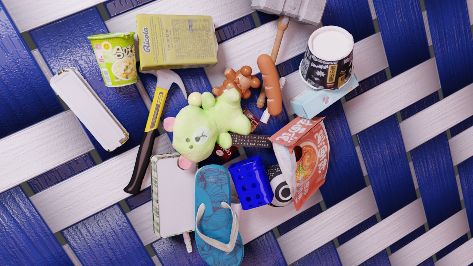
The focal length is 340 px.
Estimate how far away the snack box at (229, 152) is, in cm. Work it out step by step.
Edges: (253, 114), (217, 156)
True size ≈ 14.4 cm
Size in pixels = √((253 - 217)² + (156 - 114)²) = 55 px
Distance from the camera = focal length · true size / size in pixels = 340 · 14.4 / 55 = 89.0 cm
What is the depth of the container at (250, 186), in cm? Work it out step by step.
Edges: (243, 159), (259, 206)
True size ≈ 12.7 cm
Size in pixels = √((259 - 243)² + (206 - 159)²) = 50 px
Distance from the camera = focal length · true size / size in pixels = 340 · 12.7 / 50 = 86.4 cm
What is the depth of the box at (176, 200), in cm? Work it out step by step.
Edges: (174, 152), (176, 235)
True size ≈ 20.7 cm
Size in pixels = √((176 - 174)² + (235 - 152)²) = 83 px
Distance from the camera = focal length · true size / size in pixels = 340 · 20.7 / 83 = 84.8 cm
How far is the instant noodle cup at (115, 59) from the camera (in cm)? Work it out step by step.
Edges: (112, 33), (112, 87)
True size ≈ 11.9 cm
Size in pixels = 87 - 33 = 54 px
Distance from the camera = focal length · true size / size in pixels = 340 · 11.9 / 54 = 74.9 cm
